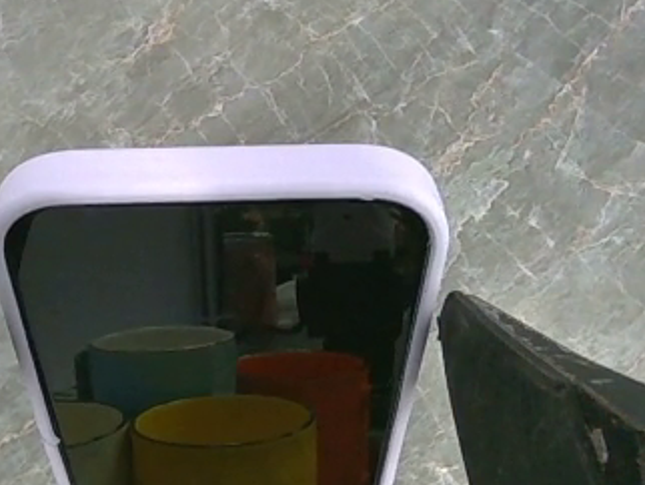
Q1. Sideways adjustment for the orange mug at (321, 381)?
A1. Right: 0.020 m.

